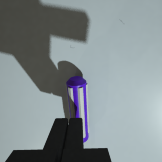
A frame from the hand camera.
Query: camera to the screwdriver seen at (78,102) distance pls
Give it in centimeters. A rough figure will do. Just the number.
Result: 10
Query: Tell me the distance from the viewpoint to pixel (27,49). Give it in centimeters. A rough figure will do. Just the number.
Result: 11
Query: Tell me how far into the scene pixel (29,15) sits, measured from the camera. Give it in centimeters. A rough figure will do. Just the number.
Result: 10
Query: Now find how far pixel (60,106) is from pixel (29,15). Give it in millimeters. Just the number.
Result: 87
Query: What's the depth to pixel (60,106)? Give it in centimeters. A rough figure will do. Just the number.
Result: 13
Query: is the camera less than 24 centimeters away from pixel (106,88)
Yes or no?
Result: yes
